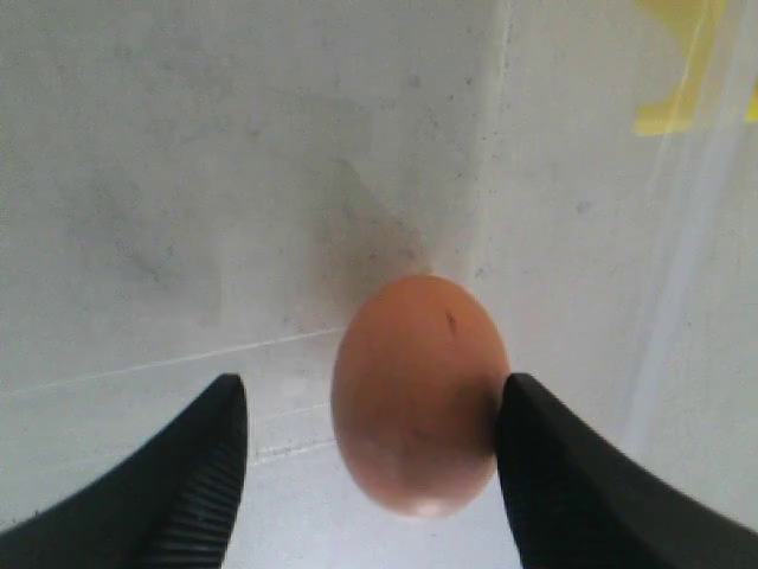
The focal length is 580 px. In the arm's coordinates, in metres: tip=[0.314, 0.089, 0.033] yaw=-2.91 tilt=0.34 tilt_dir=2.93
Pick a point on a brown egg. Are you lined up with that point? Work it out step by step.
Brown egg: at (422, 362)
Where the gripper would land: (374, 414)
Offset right in the image ≈ 0.010 m
Offset up in the image ≈ 0.012 m
Image right, in the arm's axes = (cos(yaw), sin(yaw)) = (cos(-2.91), sin(-2.91)) = (-0.973, -0.230)
Image up, in the arm's axes = (-sin(yaw), cos(yaw)) = (0.230, -0.973)
Move = offset right × image right + offset up × image up = 0.010 × (-0.973, -0.230) + 0.012 × (0.230, -0.973) = (-0.007, -0.014) m
Goal = tip + move = (0.314, 0.089) + (-0.007, -0.014) = (0.307, 0.075) m
Length of the move = √((-0.007)² + (-0.014)²) = 0.016 m
Lined up (within 0.02 m)? 0.016 < 0.02, so yes
